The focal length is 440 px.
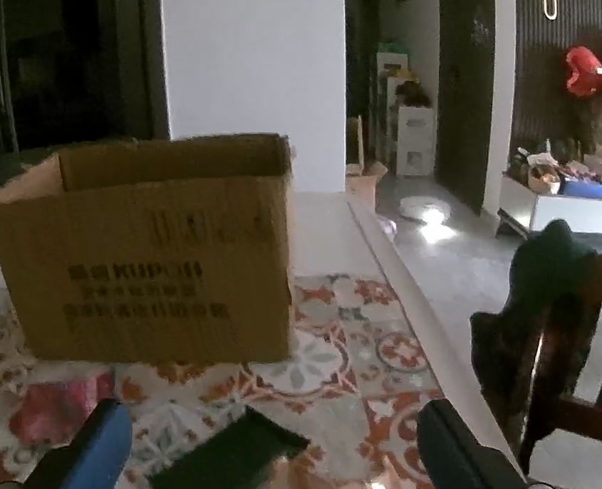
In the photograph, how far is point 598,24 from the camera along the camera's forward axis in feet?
6.35

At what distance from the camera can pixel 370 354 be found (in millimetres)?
343

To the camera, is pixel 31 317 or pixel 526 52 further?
pixel 526 52

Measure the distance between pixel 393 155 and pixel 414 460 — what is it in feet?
11.60

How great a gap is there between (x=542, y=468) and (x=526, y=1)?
225.1cm

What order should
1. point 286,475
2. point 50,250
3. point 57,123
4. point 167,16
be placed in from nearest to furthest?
point 286,475 → point 50,250 → point 167,16 → point 57,123

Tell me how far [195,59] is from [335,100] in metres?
0.48

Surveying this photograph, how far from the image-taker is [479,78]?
260.6 centimetres

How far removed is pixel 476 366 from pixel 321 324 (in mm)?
214

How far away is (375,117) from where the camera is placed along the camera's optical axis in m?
3.86

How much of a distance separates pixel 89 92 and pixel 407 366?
161.7cm

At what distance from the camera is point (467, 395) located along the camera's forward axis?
0.956ft

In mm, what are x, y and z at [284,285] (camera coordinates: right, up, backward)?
(-11, -28, -302)

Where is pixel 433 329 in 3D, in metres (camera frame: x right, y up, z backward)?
(0.118, -0.074, -0.371)

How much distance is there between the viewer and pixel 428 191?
10.626 ft

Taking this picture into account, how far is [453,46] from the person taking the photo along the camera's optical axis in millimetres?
2957

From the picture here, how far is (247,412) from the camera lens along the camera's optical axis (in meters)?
0.27

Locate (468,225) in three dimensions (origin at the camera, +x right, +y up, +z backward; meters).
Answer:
(1.047, 0.128, -2.614)

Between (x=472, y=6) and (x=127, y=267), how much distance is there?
3107 millimetres

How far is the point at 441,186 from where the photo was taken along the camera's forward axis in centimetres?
336.7

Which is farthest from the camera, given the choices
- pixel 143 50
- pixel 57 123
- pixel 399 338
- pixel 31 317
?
pixel 57 123

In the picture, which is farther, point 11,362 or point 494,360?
point 494,360

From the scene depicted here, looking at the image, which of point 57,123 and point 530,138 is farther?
point 530,138
